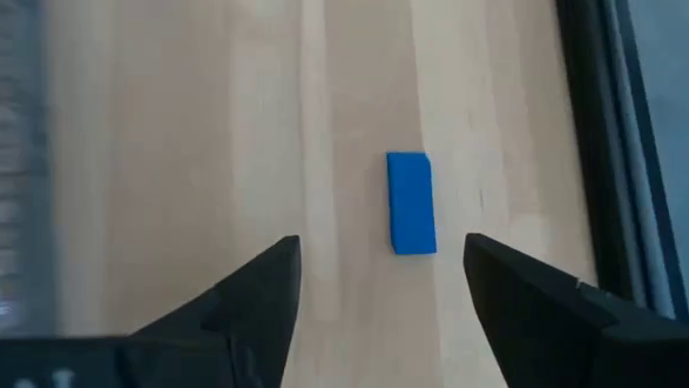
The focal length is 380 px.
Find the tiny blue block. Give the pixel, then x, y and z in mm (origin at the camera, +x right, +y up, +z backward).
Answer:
(410, 202), at (29, -4, -164)

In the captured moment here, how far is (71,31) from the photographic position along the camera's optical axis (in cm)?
14.0

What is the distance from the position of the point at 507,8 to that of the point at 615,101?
76 mm

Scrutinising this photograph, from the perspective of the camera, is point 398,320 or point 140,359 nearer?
point 140,359

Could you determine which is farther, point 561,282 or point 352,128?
point 352,128

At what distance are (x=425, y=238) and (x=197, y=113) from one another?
107 millimetres

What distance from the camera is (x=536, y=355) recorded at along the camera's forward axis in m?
0.071

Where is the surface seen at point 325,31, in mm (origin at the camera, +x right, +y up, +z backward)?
(-8, 73, -170)

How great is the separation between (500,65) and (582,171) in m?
0.070

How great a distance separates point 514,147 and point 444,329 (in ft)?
0.312

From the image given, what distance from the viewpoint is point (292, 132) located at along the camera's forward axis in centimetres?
15.9

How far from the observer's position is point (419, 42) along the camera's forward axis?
7.15 inches

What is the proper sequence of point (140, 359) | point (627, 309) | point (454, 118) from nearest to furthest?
1. point (140, 359)
2. point (627, 309)
3. point (454, 118)

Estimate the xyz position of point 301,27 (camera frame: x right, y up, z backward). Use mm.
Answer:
(-19, 73, -167)

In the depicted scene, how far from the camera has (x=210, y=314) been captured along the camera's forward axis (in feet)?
0.212

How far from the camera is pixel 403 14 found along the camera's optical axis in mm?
182

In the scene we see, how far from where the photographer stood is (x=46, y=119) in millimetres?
132

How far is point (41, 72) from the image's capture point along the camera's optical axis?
0.134 metres
